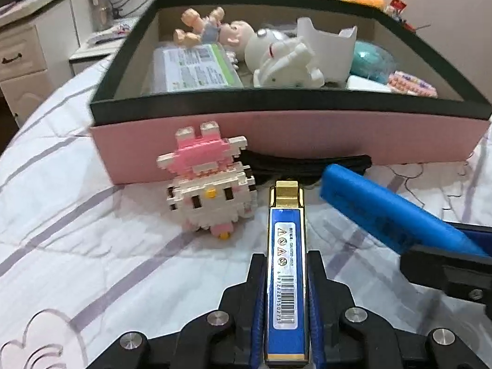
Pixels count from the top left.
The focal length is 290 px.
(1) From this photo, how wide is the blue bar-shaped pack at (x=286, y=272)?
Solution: About 1.4 centimetres
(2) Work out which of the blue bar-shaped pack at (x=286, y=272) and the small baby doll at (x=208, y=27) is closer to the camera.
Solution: The blue bar-shaped pack
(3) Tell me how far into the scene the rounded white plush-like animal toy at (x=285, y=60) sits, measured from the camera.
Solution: About 18.6 centimetres
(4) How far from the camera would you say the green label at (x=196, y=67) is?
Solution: About 18.4 centimetres
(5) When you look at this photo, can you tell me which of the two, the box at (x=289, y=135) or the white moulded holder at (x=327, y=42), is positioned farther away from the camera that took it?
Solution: The white moulded holder
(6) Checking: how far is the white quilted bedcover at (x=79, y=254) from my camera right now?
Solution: About 12.2 centimetres
